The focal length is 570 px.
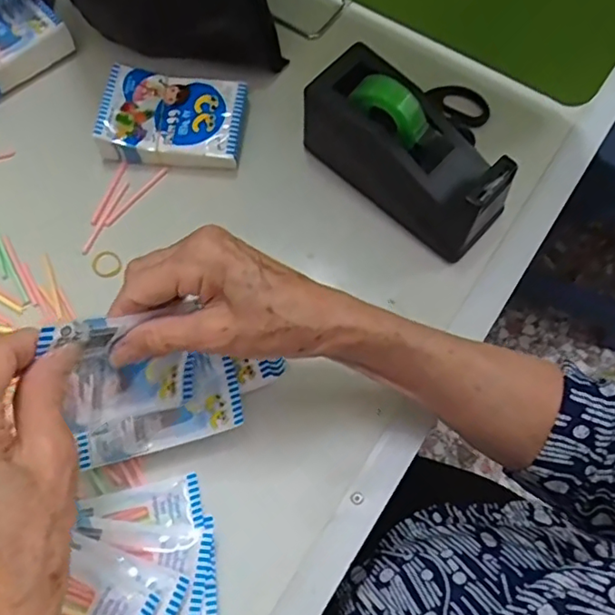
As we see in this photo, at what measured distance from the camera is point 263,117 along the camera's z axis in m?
0.468

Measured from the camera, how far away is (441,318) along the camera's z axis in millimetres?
413

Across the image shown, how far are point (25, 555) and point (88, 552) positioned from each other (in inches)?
4.52

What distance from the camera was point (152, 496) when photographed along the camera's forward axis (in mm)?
359

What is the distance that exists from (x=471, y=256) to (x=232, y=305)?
0.694ft

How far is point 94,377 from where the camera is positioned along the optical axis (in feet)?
0.983

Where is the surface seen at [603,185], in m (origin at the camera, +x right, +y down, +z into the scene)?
(0.408, -0.168, 0.790)

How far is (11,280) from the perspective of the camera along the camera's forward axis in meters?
0.417

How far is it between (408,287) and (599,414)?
15.0 cm

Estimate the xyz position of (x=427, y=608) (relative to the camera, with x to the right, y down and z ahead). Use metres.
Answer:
(0.081, 0.202, 0.385)

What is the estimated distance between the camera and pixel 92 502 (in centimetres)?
35.7

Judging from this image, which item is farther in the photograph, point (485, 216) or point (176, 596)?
point (485, 216)

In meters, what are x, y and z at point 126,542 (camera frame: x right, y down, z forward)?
(-0.105, 0.136, 0.332)

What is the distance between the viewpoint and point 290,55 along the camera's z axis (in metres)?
0.481

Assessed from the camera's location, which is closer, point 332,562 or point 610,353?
point 332,562

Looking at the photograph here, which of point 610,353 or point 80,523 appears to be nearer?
point 80,523

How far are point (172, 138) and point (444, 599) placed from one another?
37.9cm

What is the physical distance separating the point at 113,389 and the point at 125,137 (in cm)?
21.2

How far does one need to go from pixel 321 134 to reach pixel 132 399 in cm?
22.7

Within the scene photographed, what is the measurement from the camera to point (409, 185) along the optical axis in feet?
1.276

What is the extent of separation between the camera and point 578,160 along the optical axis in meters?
0.446

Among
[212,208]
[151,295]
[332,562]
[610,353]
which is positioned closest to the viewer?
[151,295]

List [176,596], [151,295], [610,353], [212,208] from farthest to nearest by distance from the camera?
[610,353] → [212,208] → [176,596] → [151,295]
